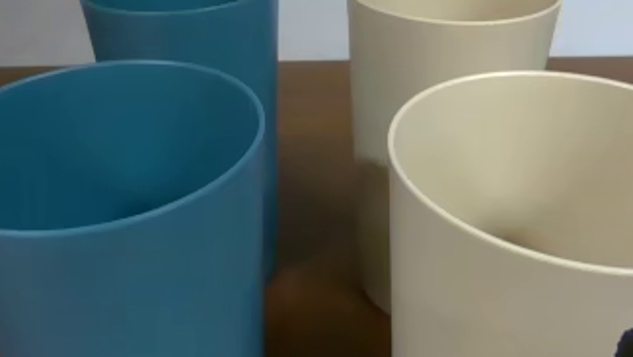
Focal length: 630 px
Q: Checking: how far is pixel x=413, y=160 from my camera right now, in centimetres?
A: It's 17.5 centimetres away.
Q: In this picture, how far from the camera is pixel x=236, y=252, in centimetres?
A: Estimated at 16.0 centimetres.
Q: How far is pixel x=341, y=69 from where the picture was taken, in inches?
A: Pixel x=341, y=69 sits about 23.9 inches away.
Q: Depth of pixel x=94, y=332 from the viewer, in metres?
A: Depth: 0.146 metres.
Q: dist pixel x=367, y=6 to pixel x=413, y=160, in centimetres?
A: It comes to 9.5 centimetres.
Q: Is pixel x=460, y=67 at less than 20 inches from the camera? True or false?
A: True.
